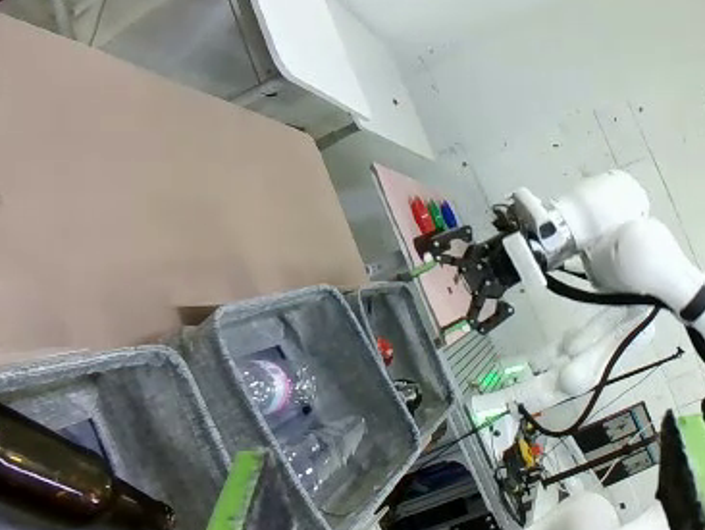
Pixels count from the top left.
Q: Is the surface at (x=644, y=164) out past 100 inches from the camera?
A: Yes.
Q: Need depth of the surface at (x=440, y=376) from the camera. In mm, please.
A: 1149
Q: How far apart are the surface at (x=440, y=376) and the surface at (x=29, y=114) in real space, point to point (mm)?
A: 796
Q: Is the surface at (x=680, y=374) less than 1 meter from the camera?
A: No.
